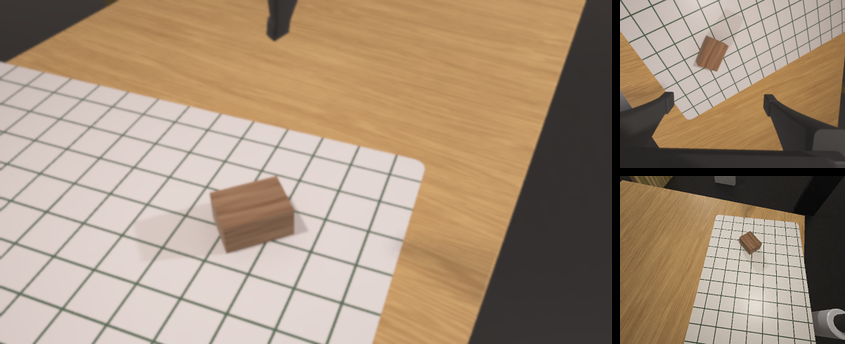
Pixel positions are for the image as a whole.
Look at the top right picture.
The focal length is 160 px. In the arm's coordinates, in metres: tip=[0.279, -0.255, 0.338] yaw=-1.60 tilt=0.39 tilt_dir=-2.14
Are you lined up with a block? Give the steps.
Block: at (711, 54)
Spot straight below the gripper: (685, 34)
Offset right in the image ≈ 0.059 m
Offset up in the image ≈ -0.047 m
Image right, in the arm's axes = (cos(yaw), sin(yaw)) = (cos(-1.60), sin(-1.60)) = (-0.029, -1.000)
Image up, in the arm's axes = (-sin(yaw), cos(yaw)) = (1.000, -0.029)
Move = offset right · image right + offset up · image up = 0.059 · (-0.029, -1.000) + (-0.047) · (1.000, -0.029) = (-0.049, -0.058) m
New position = tip + move = (0.279, -0.255) + (-0.049, -0.058) = (0.230, -0.313) m
Distance to move = √((-0.049)² + (-0.058)²) = 0.076 m
Lined up (within 0.02 m)? 0.076 ≥ 0.02, so no
